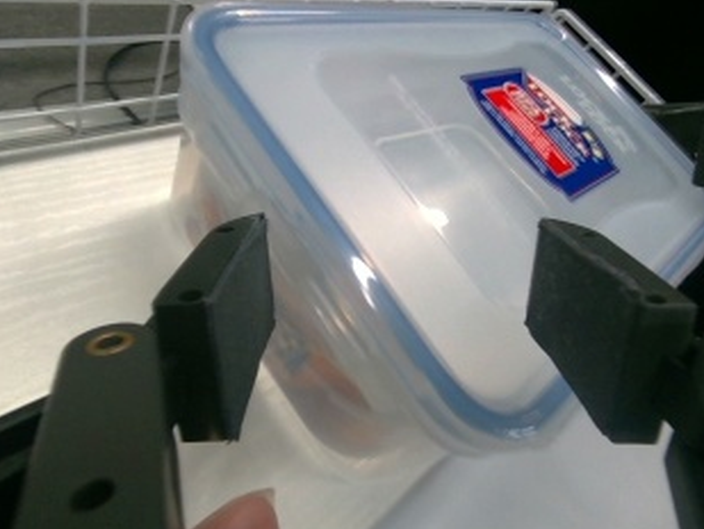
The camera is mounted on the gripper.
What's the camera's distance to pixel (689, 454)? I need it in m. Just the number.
0.068
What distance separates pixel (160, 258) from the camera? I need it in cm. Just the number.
37.3
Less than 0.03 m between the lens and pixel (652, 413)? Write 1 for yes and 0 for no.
0
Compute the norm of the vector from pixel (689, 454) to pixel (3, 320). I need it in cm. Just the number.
35.2
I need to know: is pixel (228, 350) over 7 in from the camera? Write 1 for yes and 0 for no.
0
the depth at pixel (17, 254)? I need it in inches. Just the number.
13.0
